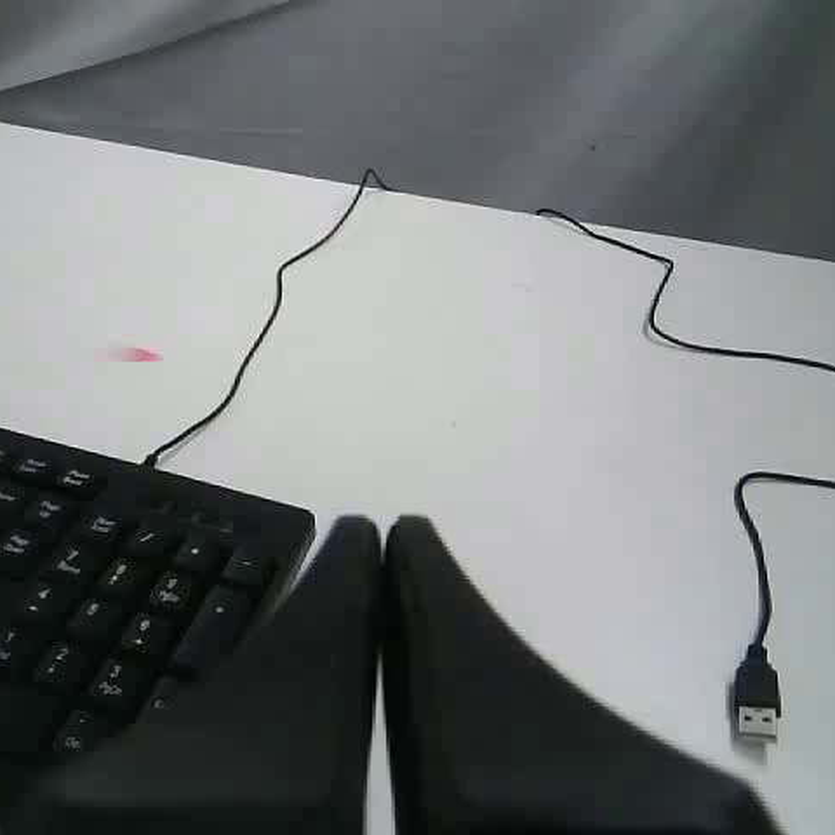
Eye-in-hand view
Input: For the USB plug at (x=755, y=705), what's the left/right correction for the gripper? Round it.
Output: Close to 14 cm to the right.
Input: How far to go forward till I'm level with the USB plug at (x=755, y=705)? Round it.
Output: About 15 cm, forward only.
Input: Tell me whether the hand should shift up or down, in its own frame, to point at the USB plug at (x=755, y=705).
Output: It's down in the gripper's frame.
